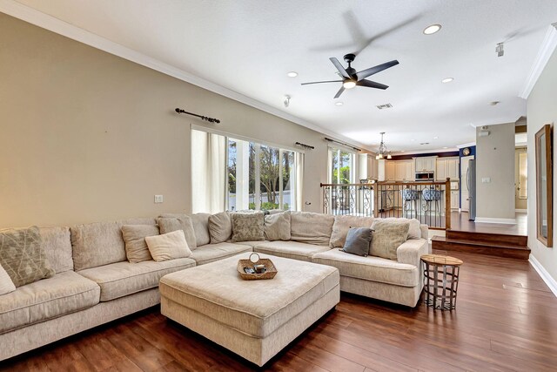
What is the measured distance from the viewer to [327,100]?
5355 millimetres

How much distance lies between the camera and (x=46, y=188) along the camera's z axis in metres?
2.85

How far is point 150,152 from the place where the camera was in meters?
3.76

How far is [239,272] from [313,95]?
372 cm

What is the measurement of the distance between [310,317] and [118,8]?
3.42m

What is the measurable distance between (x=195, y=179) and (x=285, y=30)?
2.57 meters

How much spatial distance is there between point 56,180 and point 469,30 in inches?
188

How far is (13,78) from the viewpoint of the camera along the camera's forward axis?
265cm

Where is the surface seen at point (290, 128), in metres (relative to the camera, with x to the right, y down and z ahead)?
(0.28, -1.39, 6.52)

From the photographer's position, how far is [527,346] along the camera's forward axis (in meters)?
2.19

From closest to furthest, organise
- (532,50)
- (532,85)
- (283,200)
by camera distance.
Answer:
(532,50) < (532,85) < (283,200)

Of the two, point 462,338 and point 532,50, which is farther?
point 532,50

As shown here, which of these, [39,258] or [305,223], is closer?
[39,258]

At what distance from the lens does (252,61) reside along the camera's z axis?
3.70m

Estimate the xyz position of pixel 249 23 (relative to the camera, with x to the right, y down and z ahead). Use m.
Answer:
(-0.31, -1.71, 2.84)

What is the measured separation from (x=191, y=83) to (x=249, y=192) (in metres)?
2.26

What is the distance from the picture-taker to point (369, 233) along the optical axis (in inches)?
134

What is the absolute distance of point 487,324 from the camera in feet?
8.33

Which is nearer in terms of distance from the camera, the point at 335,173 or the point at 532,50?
the point at 532,50

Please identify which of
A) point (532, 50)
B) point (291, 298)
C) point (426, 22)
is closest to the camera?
point (291, 298)

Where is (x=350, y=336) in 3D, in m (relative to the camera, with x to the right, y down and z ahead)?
(0.63, 1.32, 2.36)

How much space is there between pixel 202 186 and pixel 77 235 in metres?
1.91

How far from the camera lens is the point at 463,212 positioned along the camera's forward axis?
10.3m
